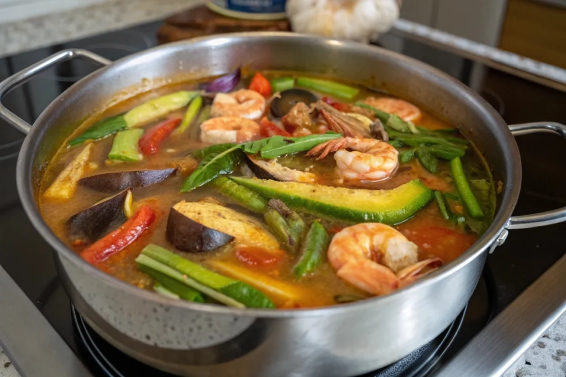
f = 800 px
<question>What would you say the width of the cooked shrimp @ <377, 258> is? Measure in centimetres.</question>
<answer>3.3 centimetres</answer>
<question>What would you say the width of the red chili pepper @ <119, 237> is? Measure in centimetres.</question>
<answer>1.0 centimetres</answer>
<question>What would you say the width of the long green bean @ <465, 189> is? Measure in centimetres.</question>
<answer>0.7 centimetres</answer>
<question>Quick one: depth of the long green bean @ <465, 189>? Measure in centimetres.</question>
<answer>44.9 centimetres</answer>
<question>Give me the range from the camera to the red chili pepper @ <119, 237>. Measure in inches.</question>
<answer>16.0 inches</answer>
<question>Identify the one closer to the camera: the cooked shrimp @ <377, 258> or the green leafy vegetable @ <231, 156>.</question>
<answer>the cooked shrimp</answer>
